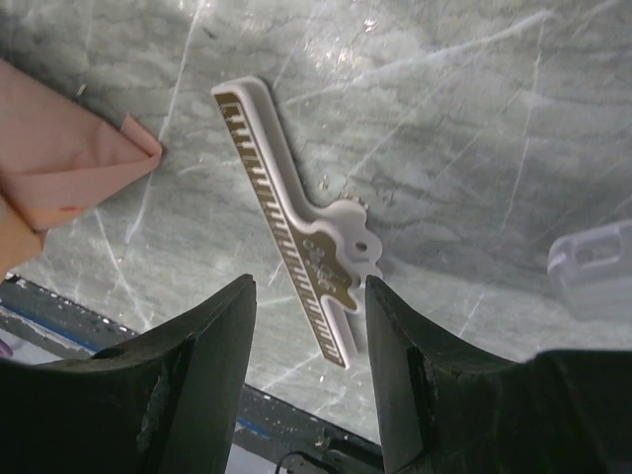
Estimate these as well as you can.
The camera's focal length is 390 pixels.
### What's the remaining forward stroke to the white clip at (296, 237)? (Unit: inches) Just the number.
0.8

